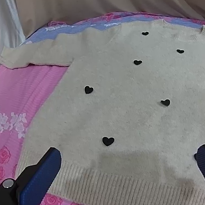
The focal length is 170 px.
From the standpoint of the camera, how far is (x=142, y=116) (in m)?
0.291

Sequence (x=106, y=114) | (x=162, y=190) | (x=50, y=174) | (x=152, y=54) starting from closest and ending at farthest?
1. (x=50, y=174)
2. (x=162, y=190)
3. (x=106, y=114)
4. (x=152, y=54)

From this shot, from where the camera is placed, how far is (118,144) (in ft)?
0.875

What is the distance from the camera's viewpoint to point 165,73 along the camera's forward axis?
0.347m

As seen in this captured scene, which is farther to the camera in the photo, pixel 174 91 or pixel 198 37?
pixel 198 37

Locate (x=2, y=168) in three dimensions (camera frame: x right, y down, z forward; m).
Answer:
(-0.213, 0.134, 0.283)

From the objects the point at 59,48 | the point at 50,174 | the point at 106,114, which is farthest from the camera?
the point at 59,48

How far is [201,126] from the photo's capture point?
0.820 ft

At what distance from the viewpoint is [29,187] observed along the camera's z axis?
0.235 feet

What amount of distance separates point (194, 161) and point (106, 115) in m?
0.177

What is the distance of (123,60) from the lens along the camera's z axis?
0.399m

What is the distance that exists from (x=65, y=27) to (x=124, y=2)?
256 mm

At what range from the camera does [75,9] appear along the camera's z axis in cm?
63.5

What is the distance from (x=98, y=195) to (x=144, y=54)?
1.111 feet

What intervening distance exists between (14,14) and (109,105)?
597 millimetres

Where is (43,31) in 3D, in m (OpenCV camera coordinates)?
(-0.264, -0.300, 0.645)

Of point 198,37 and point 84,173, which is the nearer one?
point 84,173

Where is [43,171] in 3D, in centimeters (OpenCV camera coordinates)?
(-3.6, 4.1, 9.0)

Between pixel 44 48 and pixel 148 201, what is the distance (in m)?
0.527

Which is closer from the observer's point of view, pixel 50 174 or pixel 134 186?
pixel 50 174

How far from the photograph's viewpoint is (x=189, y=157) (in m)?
0.224

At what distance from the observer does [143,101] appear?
31.2 cm

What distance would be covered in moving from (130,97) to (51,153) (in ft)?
0.795
